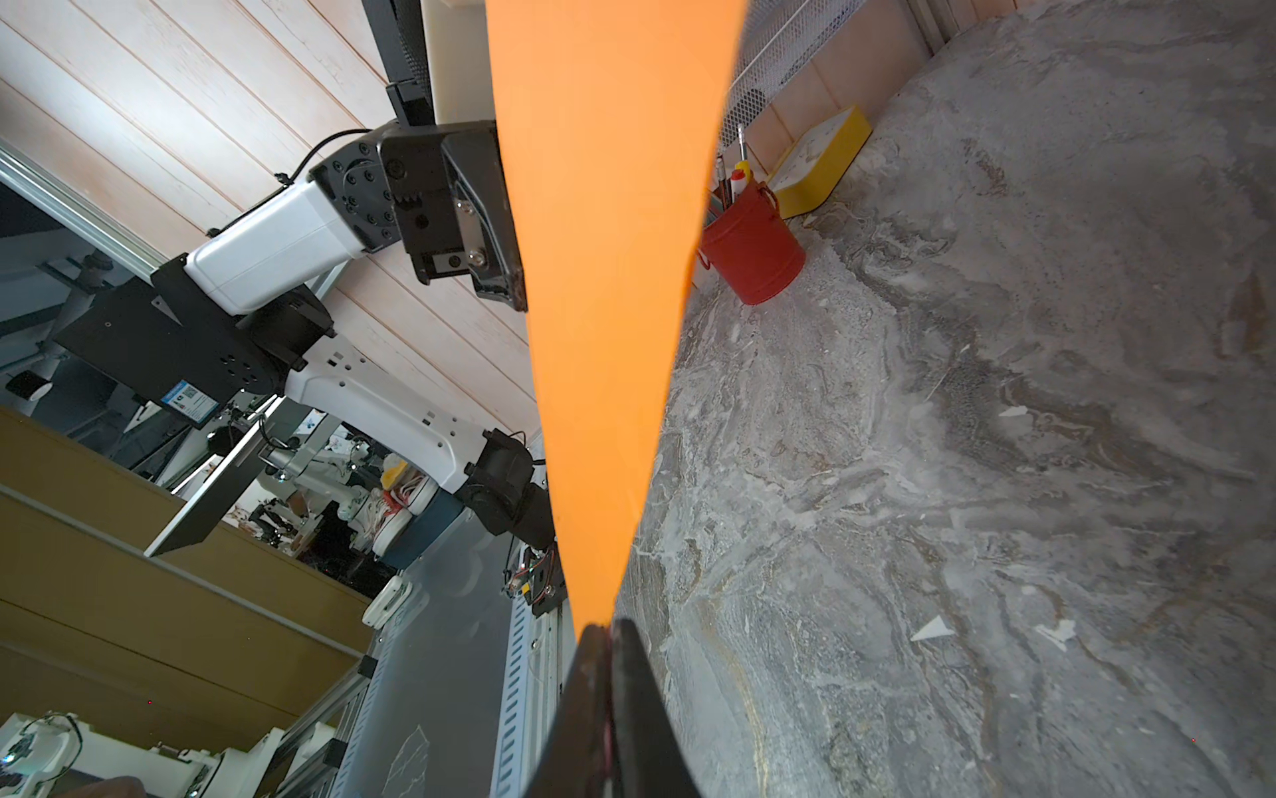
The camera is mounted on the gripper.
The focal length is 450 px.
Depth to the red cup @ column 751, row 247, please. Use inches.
~20.3 in.
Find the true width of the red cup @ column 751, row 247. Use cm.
~11.3 cm.
